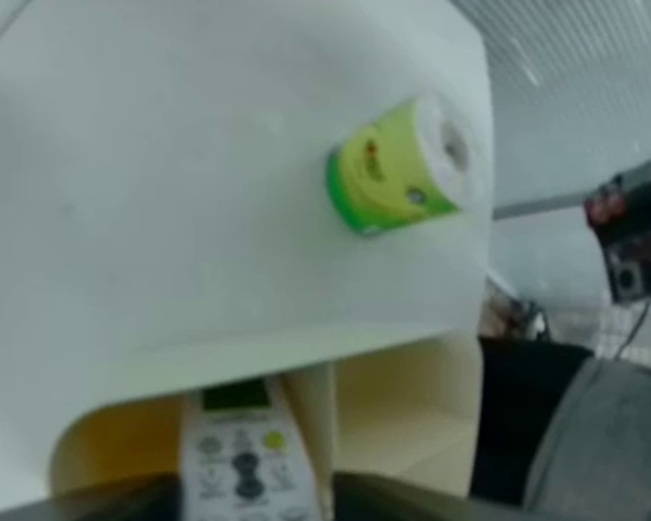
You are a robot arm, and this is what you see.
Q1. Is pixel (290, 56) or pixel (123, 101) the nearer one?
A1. pixel (123, 101)

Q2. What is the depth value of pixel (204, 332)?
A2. approx. 19.7 cm

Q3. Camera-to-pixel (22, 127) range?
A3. approx. 14.4 cm

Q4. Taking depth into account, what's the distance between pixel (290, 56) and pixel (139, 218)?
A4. approx. 22.6 cm

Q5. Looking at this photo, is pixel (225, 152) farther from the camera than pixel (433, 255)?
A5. no

